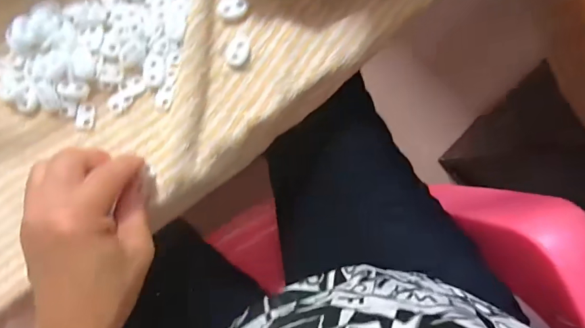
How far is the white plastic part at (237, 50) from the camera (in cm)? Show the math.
Endpoints: (237, 35), (237, 68)
Actual size ≈ 2.4 cm
Size in pixels = 68 − 35 = 33 px
Focal length ≈ 390 px
Depth = focal length × actual size ÷ size in pixels = 390 × 2.4 ÷ 33 = 28.4 cm
